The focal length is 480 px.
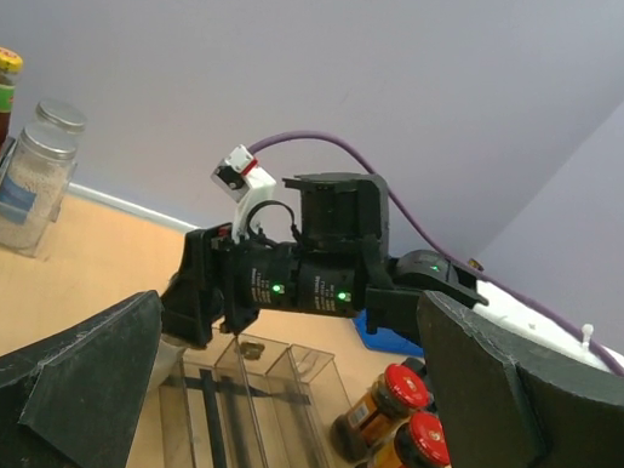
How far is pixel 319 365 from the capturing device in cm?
67.5

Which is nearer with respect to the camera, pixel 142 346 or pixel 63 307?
pixel 142 346

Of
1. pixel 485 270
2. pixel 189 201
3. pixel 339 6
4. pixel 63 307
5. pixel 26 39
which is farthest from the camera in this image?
pixel 485 270

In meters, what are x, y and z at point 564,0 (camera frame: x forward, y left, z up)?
(0.816, -0.430, 0.397)

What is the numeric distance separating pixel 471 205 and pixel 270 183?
72.4 cm

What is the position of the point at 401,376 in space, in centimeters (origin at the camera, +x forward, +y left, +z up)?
(59.1, -11.3, -17.9)

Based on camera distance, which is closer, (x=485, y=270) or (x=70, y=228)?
(x=70, y=228)

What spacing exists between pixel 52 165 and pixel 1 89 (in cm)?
10.9

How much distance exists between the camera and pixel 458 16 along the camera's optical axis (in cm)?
77.8

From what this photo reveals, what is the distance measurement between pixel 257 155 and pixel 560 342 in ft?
1.908

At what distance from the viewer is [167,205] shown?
820 millimetres

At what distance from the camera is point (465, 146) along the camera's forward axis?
0.933 meters

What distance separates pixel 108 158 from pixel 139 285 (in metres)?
0.228

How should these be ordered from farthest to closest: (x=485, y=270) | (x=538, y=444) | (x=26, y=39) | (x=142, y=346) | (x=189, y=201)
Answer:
(x=485, y=270) → (x=189, y=201) → (x=26, y=39) → (x=142, y=346) → (x=538, y=444)

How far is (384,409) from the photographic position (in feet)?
1.890

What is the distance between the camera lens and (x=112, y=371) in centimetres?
10.9

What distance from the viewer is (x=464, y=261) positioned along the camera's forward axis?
3.706ft

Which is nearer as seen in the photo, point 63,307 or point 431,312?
point 431,312

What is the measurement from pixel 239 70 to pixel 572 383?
722 millimetres

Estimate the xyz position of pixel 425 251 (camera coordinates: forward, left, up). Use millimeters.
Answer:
(410, -98, -15)

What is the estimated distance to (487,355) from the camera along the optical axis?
99 millimetres

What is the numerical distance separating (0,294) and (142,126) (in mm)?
329

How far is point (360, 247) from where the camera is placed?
0.371 metres
